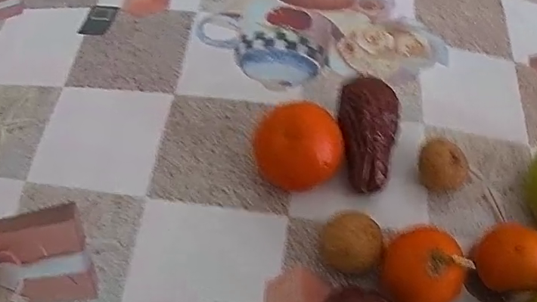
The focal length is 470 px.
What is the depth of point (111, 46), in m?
0.256
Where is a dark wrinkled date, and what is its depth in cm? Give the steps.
Location: (367, 114)
Edge pixels: (368, 77), (368, 192)
Apparent span = 192 - 77 = 115 px
True span ≈ 5.4 cm
Distance from the camera = focal length * true span / apparent span = 470 * 5.4 / 115 = 22.1 cm
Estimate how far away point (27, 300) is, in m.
0.194
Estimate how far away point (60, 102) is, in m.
0.240
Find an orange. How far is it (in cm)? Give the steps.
Location: (299, 141)
Edge pixels: (284, 104), (312, 188)
Apparent span = sqrt((312 - 284)^2 + (188 - 104)^2) = 89 px
True span ≈ 3.8 cm
Distance from the camera = focal length * true span / apparent span = 470 * 3.8 / 89 = 20.1 cm
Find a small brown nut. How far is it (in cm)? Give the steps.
Location: (350, 241)
Edge pixels: (321, 234), (382, 249)
Apparent span = sqrt((382 - 321)^2 + (249 - 234)^2) = 63 px
True span ≈ 2.6 cm
Distance from the camera = focal length * true span / apparent span = 470 * 2.6 / 63 = 19.4 cm
